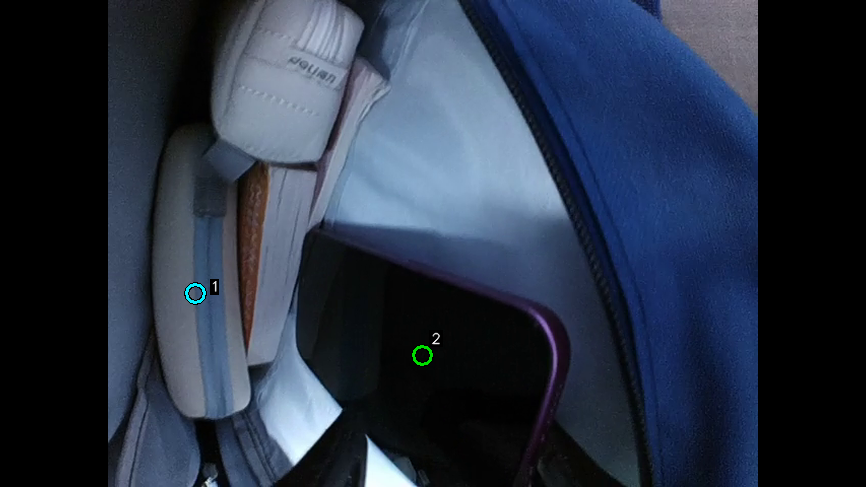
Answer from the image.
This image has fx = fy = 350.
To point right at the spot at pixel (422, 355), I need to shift 0.007 m left and 0.013 m up.
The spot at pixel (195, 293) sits 0.146 m from the gripper's fingertips.
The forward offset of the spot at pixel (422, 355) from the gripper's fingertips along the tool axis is 0.018 m.
